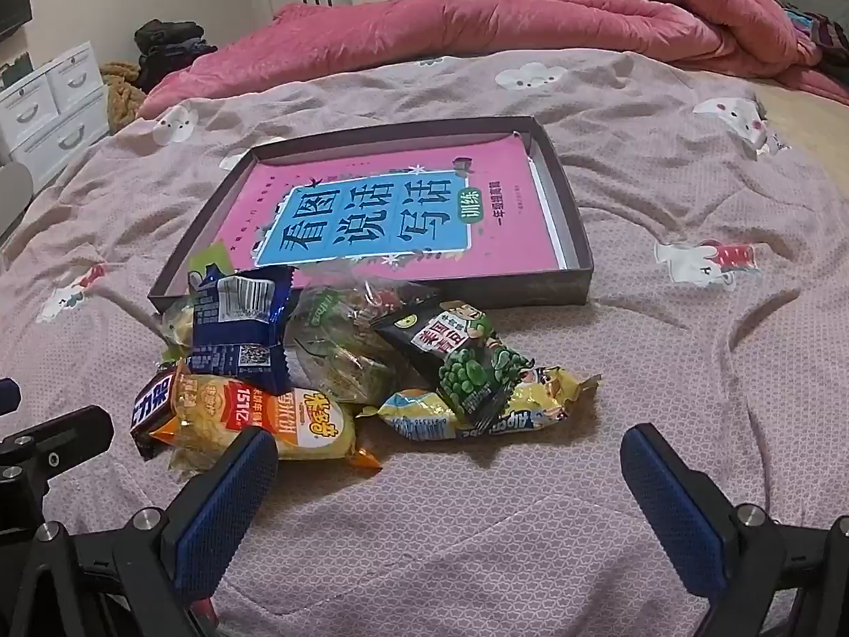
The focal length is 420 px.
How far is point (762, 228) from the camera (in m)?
0.273
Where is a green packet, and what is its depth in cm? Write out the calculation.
Position in the image: (450, 343)
Edges: (411, 305), (508, 402)
Span in pixels = √((508 − 411)² + (402 − 305)²) = 137 px
True span ≈ 6.7 cm
Distance from the camera = focal length × true span / span in pixels = 420 × 6.7 / 137 = 20.5 cm
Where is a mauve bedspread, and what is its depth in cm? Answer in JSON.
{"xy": [491, 569], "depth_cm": 15.0}
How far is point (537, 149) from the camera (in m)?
0.365
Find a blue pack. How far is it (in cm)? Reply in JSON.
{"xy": [240, 312], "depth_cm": 18.2}
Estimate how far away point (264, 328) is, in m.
0.182
